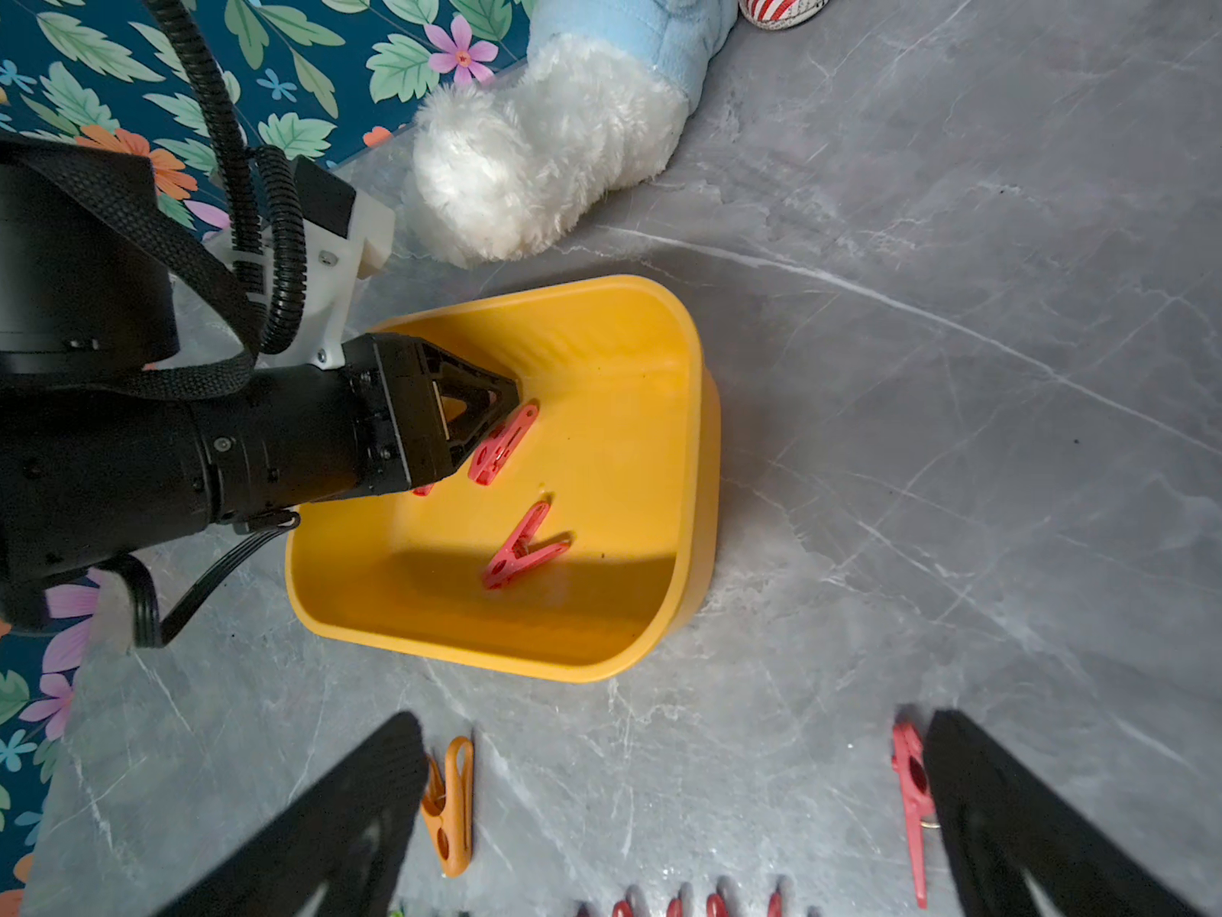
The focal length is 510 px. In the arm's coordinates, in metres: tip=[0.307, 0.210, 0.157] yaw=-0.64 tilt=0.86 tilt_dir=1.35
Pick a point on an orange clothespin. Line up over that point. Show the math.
Orange clothespin: at (449, 794)
Going straight down, the gripper lands at: (806, 674)
Gap right in the picture ≈ -0.185 m
Gap up in the picture ≈ -0.063 m
Picture right, in the arm's axes = (cos(yaw), sin(yaw)) = (cos(-0.64), sin(-0.64)) = (0.802, -0.597)
Picture up, in the arm's axes = (-sin(yaw), cos(yaw)) = (0.597, 0.802)
Move = gap right × picture right + gap up × picture up = -0.185 × (0.802, -0.597) + (-0.063) × (0.597, 0.802) = (-0.186, 0.060) m
New position = tip + move = (0.307, 0.210) + (-0.186, 0.060) = (0.121, 0.270) m
Distance to move = √((-0.186)² + 0.060²) = 0.195 m
Lined up before moving (within 0.02 m)? 0.195 ≥ 0.02, so no
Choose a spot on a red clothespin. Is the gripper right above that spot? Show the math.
Red clothespin: at (907, 762)
Going straight down, the gripper lands at: (806, 674)
Gap right in the picture ≈ 0.036 m
Gap up in the picture ≈ -0.027 m
Picture right, in the arm's axes = (cos(yaw), sin(yaw)) = (cos(-0.64), sin(-0.64)) = (0.802, -0.597)
Picture up, in the arm's axes = (-sin(yaw), cos(yaw)) = (0.597, 0.802)
Move = gap right × picture right + gap up × picture up = 0.036 × (0.802, -0.597) + (-0.027) × (0.597, 0.802) = (0.013, -0.043) m
New position = tip + move = (0.307, 0.210) + (0.013, -0.043) = (0.320, 0.167) m
Distance to move = √(0.013² + (-0.043)²) = 0.045 m
Lined up (within 0.02 m)? 0.045 ≥ 0.02, so no
